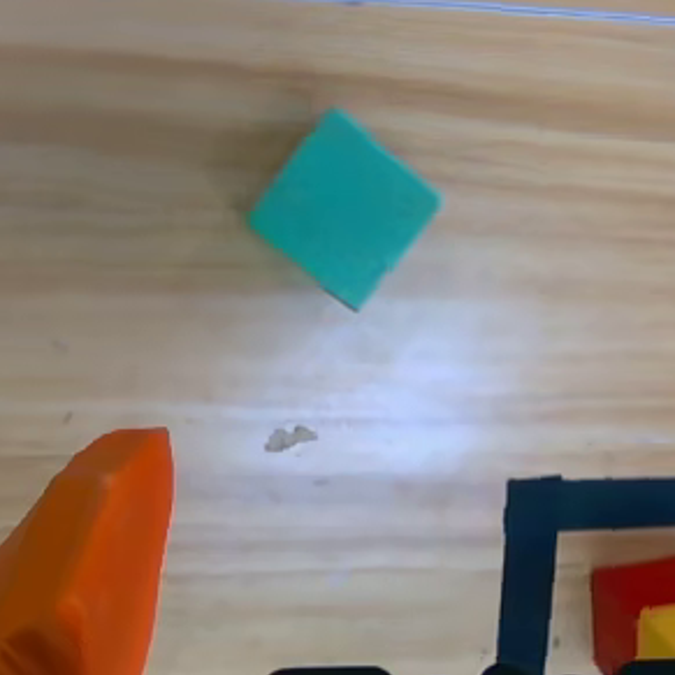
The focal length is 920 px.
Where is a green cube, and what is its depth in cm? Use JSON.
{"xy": [342, 207], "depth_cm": 25.0}
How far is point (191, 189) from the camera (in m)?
0.280
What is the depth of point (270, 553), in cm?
31.4
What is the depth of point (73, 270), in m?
0.281
